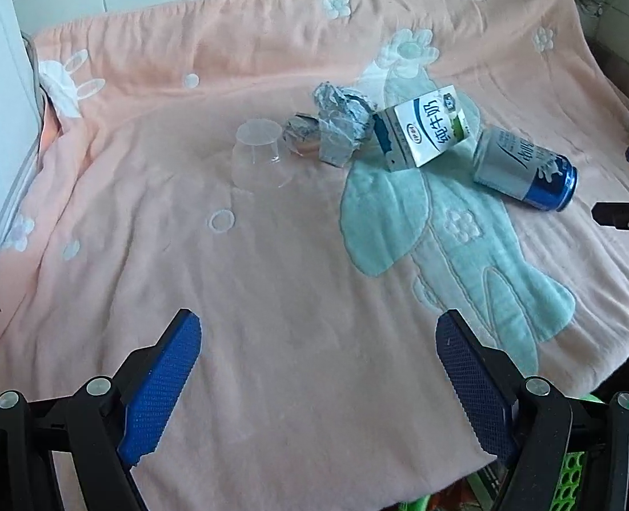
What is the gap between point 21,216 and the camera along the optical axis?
0.255m

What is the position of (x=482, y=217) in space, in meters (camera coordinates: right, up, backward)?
(0.165, 0.035, -0.317)

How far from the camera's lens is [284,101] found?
423mm

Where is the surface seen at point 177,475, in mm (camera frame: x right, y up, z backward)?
(-83, -138, -175)

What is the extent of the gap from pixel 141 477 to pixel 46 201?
0.891 ft

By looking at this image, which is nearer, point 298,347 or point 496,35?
point 298,347

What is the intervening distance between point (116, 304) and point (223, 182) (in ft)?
0.512

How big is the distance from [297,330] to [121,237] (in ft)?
0.593

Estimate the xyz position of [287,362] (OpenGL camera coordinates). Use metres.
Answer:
(-0.019, -0.073, -0.231)

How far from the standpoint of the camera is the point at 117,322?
236 millimetres

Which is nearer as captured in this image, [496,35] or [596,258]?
[596,258]

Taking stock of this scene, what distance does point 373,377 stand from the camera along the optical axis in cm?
22.5

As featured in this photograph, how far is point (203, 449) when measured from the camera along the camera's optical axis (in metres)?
0.190

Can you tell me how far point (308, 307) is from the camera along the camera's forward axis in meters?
0.257

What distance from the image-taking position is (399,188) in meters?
0.336

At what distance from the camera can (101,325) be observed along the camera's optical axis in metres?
0.234

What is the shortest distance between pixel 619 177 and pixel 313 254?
1.562ft

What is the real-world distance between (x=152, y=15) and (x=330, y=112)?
281mm

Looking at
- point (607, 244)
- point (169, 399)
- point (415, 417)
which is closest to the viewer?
point (169, 399)

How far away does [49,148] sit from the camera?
0.304 metres

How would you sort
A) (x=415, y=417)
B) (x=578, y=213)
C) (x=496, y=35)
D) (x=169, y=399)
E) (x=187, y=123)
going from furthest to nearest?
(x=496, y=35), (x=187, y=123), (x=578, y=213), (x=415, y=417), (x=169, y=399)

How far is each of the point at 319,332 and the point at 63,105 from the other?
399mm
